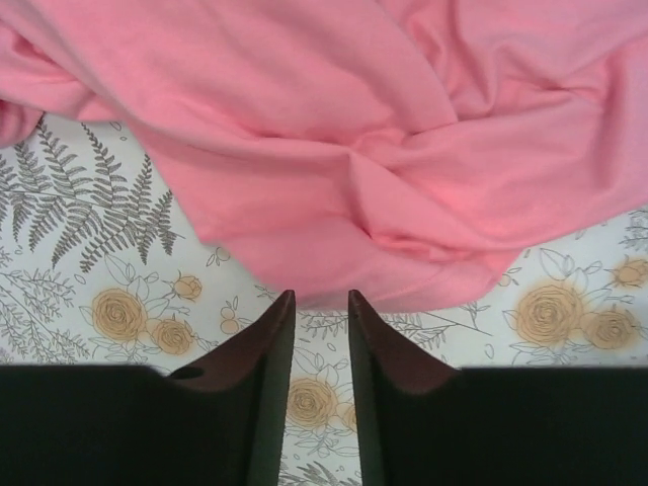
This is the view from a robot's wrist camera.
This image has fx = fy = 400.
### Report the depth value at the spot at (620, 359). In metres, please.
About 0.257 m.

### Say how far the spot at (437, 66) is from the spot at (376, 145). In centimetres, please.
About 5.6 cm.

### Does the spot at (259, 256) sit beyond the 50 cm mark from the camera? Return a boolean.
False

